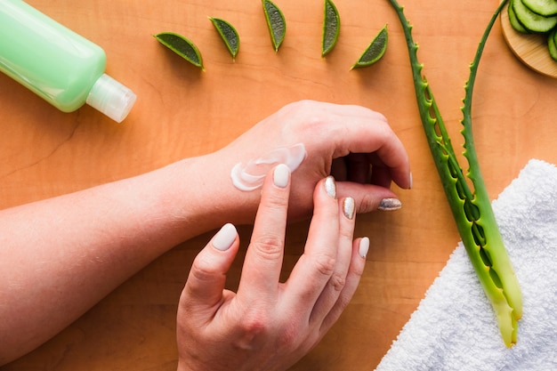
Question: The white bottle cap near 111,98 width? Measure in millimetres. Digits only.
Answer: 21

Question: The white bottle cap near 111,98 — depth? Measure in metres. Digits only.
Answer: 0.504

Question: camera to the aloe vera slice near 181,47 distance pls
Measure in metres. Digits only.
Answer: 0.523

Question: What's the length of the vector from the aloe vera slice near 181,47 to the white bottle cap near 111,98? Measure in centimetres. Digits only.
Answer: 5.7

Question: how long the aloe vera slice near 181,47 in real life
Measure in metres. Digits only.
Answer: 0.037

